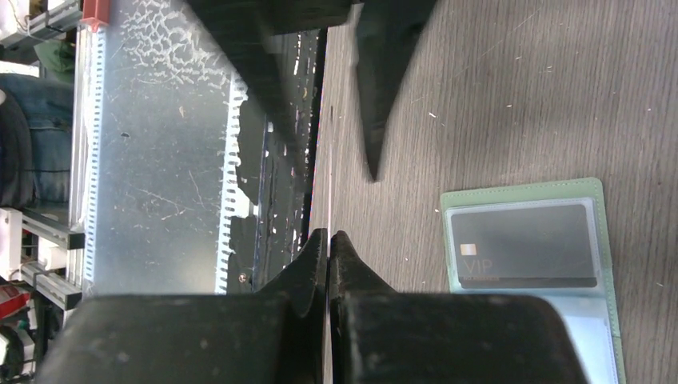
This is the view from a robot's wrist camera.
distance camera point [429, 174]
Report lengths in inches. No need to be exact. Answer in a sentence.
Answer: I'd say 11 inches.
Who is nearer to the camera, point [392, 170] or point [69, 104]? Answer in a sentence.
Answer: Point [392, 170] is closer.
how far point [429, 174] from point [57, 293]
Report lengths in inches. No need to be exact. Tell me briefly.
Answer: About 29 inches, straight-line.
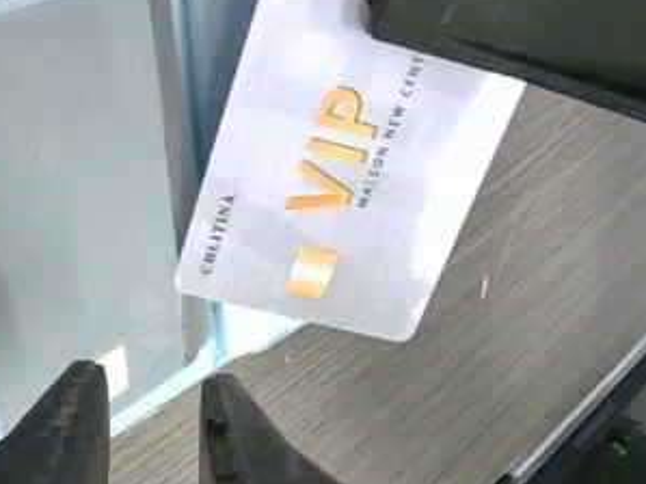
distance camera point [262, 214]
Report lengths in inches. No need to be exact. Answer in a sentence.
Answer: I'd say 7 inches.
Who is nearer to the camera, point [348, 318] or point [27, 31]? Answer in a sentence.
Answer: Point [27, 31] is closer.
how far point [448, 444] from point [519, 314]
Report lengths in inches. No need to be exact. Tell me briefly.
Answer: About 2 inches, straight-line.
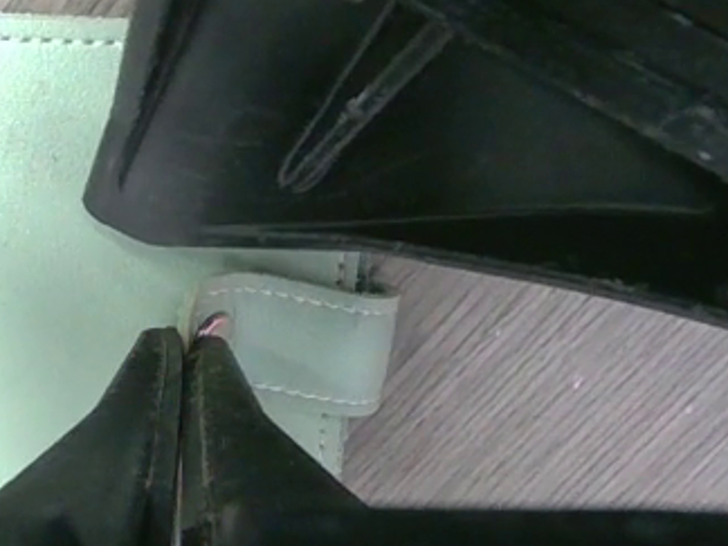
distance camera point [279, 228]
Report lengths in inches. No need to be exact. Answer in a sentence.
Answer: I'd say 5 inches.
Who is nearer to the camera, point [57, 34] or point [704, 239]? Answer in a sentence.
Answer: Point [704, 239] is closer.
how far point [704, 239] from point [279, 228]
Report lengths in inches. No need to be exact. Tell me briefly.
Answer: About 2 inches, straight-line.
